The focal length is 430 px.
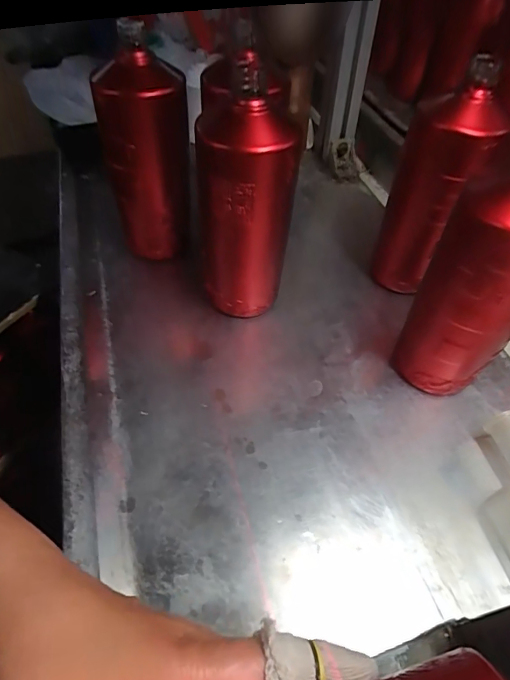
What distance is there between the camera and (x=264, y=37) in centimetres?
44.8

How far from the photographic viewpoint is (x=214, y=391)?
0.381m

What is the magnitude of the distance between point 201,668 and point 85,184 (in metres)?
0.623

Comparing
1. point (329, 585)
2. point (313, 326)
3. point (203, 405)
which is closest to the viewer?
point (329, 585)

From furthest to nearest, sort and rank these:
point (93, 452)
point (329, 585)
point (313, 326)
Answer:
1. point (313, 326)
2. point (93, 452)
3. point (329, 585)

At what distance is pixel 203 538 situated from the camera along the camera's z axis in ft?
0.985

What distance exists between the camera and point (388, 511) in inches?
12.80

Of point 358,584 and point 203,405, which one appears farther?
point 203,405

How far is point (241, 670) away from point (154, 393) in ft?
0.779

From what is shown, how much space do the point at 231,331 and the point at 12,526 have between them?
25.1 cm

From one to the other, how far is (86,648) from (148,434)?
7.32 inches

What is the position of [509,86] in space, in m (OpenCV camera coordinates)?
(0.341, -0.340, 0.571)

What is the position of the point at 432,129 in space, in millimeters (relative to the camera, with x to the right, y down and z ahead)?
(160, -190, 384)

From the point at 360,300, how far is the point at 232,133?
0.219m

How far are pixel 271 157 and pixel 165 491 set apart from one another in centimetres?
26.1

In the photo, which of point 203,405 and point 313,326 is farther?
point 313,326

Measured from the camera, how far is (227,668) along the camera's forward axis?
176 mm

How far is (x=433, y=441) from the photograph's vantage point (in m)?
0.366

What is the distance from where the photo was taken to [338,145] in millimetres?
670

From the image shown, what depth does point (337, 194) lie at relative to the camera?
25.42 inches

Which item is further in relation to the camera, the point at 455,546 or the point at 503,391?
the point at 503,391

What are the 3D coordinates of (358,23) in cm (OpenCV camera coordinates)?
(13.9, -42.7, 57.6)

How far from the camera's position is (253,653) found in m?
0.182
